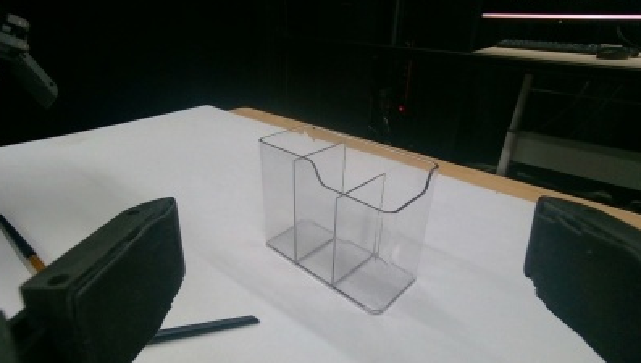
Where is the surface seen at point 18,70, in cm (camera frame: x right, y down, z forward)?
(-25.1, -9.3, 29.0)

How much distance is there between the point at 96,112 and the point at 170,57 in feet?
1.042

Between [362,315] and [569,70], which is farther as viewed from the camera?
[569,70]

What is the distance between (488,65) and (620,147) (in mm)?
1009

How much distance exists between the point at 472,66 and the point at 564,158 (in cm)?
77.3

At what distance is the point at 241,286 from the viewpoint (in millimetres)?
273

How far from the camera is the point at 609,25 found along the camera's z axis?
4.476ft

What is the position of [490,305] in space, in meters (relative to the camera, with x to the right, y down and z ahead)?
(0.127, 0.093, 0.261)

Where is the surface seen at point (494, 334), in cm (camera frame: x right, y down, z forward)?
(11.9, 10.5, 23.7)

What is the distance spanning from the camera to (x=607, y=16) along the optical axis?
1272 millimetres

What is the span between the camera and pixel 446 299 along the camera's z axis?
26.5 cm

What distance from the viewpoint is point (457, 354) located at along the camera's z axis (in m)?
0.222

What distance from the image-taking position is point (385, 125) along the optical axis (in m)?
2.097

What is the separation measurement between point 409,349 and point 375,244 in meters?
0.072

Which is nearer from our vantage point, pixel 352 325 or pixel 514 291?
pixel 352 325

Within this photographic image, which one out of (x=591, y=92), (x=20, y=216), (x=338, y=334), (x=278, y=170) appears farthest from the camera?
(x=591, y=92)

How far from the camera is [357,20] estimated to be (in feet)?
4.916

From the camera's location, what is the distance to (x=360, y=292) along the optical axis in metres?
0.252

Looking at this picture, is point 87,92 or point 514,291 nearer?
point 514,291

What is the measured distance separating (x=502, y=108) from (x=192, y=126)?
1733mm

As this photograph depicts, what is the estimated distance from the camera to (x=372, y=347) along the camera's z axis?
0.226 meters

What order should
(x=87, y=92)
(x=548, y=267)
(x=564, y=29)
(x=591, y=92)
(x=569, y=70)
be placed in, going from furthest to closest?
(x=591, y=92), (x=564, y=29), (x=87, y=92), (x=569, y=70), (x=548, y=267)

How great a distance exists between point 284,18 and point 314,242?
4.954 feet
